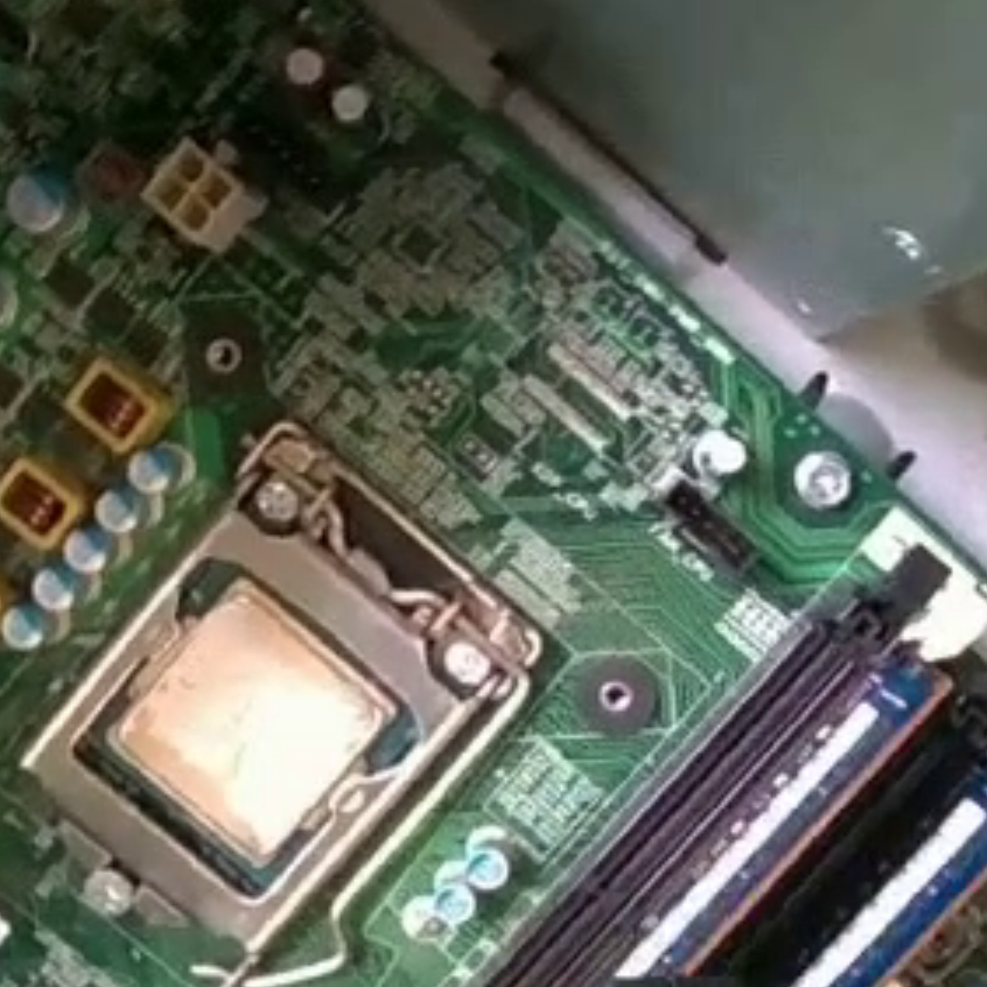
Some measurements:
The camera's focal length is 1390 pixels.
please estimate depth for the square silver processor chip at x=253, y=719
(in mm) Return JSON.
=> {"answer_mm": 201}
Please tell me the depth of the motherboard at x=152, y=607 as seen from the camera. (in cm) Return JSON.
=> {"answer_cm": 20.0}
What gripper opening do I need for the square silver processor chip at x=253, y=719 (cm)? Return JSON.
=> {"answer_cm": 3.1}
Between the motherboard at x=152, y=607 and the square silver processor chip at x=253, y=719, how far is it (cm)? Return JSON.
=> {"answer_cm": 2.2}
